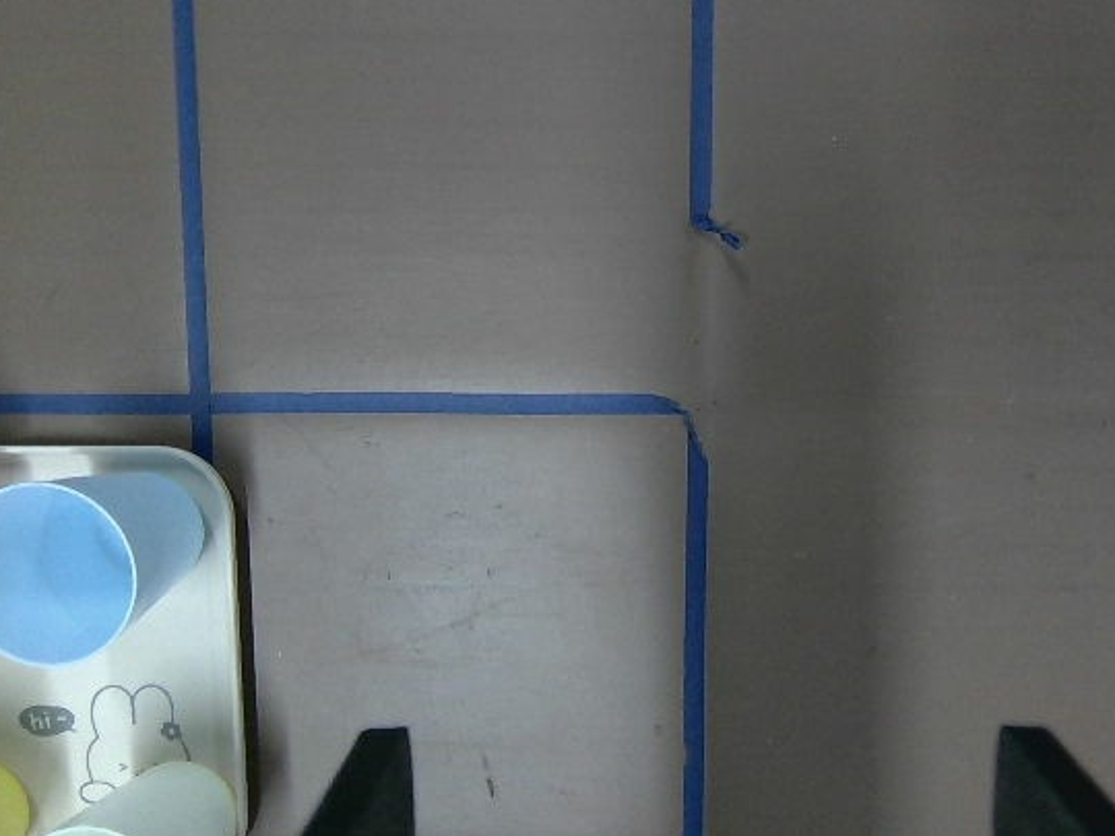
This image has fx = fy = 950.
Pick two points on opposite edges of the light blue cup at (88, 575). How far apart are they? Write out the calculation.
Actual span ≈ 7.5 cm
Edges: (88, 477), (88, 655)
Span in pixels = 655 - 477 = 178 px
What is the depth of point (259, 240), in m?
0.448
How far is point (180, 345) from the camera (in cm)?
45.4
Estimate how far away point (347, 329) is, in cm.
45.2
